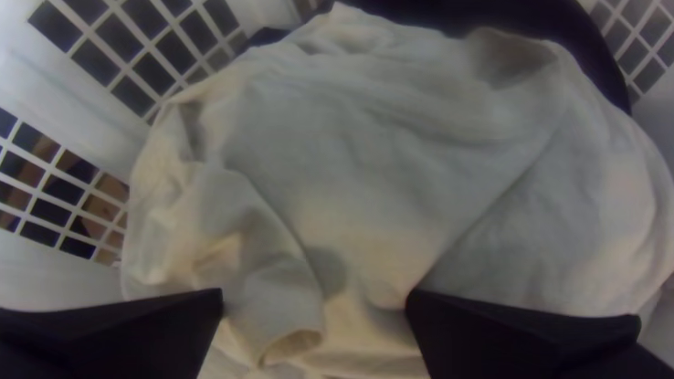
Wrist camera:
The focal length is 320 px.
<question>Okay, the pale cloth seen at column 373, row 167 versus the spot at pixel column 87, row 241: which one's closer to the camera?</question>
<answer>The pale cloth seen at column 373, row 167 sits closer.</answer>
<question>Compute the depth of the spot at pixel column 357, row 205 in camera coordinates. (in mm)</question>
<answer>Close to 119 millimeters.</answer>
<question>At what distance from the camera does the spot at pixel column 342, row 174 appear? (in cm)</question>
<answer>Estimated at 12.4 centimeters.</answer>
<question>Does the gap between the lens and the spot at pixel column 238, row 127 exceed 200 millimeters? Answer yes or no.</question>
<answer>No</answer>
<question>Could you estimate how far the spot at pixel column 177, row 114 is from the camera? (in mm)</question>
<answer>166 millimeters or so.</answer>
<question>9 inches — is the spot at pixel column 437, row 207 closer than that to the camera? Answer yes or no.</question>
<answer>Yes</answer>
